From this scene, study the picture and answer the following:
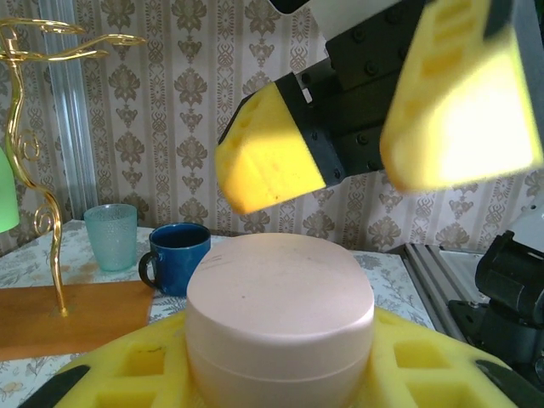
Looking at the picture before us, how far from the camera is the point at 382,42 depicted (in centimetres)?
13.6

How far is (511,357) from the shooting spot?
383 millimetres

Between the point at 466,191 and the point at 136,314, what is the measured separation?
0.631 m

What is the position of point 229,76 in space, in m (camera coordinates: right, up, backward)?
(-0.090, 0.251, -0.646)

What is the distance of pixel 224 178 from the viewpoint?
12.7 centimetres

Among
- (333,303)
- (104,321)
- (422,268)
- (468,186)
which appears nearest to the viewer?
(333,303)

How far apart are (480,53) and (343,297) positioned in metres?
0.063

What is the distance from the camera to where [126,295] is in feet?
1.508

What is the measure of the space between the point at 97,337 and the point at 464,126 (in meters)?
0.435

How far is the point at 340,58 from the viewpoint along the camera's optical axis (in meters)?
0.149

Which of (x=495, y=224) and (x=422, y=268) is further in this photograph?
(x=495, y=224)

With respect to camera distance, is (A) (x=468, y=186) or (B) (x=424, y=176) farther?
(A) (x=468, y=186)

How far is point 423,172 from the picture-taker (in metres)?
0.076

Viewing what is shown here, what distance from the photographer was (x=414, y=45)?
95mm

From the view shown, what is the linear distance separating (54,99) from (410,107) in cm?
78.6

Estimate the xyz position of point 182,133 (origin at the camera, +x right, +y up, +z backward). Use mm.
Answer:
(-194, 148, -694)

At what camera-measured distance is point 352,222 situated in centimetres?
70.9

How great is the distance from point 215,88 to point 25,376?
0.535 m

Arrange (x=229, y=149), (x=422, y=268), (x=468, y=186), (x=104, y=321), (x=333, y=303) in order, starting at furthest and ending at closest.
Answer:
(x=468, y=186) → (x=422, y=268) → (x=104, y=321) → (x=229, y=149) → (x=333, y=303)

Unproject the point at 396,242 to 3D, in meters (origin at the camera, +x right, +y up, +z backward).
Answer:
(0.262, -0.082, -0.712)

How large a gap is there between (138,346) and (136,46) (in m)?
0.717

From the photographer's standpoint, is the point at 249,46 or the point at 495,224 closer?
the point at 249,46

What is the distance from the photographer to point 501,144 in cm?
7.6
